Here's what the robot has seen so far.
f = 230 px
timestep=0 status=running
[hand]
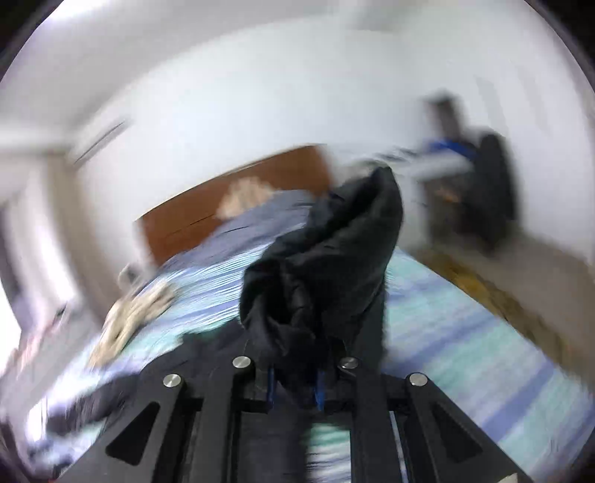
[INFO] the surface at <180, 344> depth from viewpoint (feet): 2
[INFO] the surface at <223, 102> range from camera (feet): 5
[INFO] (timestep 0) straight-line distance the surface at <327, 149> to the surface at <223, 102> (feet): 3
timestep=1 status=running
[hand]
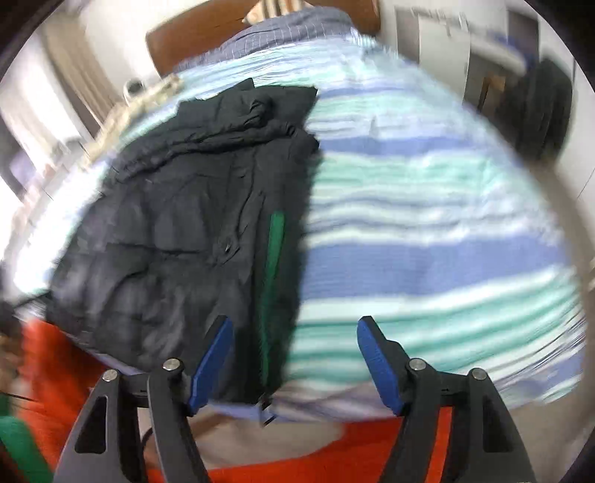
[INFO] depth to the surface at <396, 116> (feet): 1
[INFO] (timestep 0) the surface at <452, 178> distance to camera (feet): 5
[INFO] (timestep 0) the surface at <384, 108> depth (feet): 6
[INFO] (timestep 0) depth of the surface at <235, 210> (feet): 6
